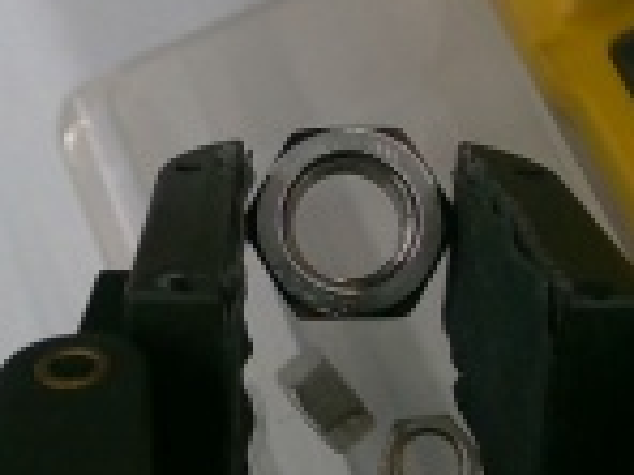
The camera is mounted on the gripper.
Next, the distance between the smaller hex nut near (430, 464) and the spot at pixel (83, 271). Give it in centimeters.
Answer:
10.6 cm.
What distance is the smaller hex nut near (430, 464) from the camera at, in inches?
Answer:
9.7 in.
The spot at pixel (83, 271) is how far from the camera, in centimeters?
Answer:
25.8 cm.
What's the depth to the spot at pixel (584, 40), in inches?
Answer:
9.7 in.
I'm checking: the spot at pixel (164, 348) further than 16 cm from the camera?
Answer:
No.
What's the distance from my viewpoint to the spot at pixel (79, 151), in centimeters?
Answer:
16.4 cm.
